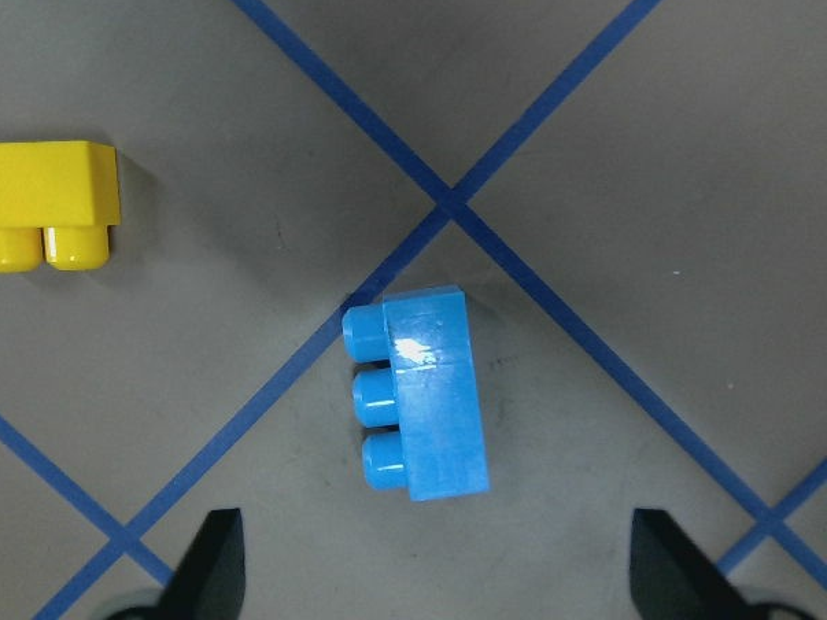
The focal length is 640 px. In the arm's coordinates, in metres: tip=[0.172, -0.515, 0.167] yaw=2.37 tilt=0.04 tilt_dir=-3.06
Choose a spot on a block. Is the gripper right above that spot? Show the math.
Block: pixel (423, 394)
Where the gripper would land: (413, 396)
Offset right in the image ~ 0.004 m
Offset up in the image ~ 0.001 m
Image right, in the arm's axes = (cos(yaw), sin(yaw)) = (cos(2.37), sin(2.37)) = (-0.717, 0.697)
Image up, in the arm's axes = (-sin(yaw), cos(yaw)) = (-0.697, -0.717)
Move = offset right * image right + offset up * image up = 0.004 * (-0.717, 0.697) + 0.001 * (-0.697, -0.717) = (-0.004, 0.002) m
New position = tip + move = (0.172, -0.515) + (-0.004, 0.002) = (0.168, -0.513) m
Length of the move = sqrt((-0.004)**2 + 0.002**2) = 0.004 m
Lined up (within 0.02 m)? 0.004 < 0.02, so yes
